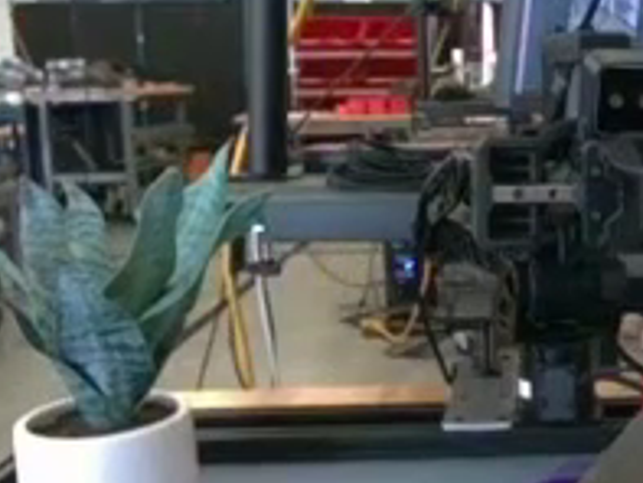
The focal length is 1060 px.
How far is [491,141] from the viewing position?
60.1 centimetres

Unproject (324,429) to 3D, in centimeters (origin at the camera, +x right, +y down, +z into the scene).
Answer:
(0.6, 13.5, 78.6)

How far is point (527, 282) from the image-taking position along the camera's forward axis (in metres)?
0.733

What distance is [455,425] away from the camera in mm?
754

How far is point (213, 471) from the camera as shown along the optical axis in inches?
29.93

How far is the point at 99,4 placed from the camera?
5.560 m

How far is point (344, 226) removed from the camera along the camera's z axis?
1.173 meters

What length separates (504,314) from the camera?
30.31 inches

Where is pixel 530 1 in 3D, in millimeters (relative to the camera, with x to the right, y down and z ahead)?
(203, -235, 1023)

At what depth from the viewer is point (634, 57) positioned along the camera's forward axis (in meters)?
0.599

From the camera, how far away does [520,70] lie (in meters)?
1.036

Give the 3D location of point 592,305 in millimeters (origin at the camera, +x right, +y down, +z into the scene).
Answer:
(191, 45, 733)
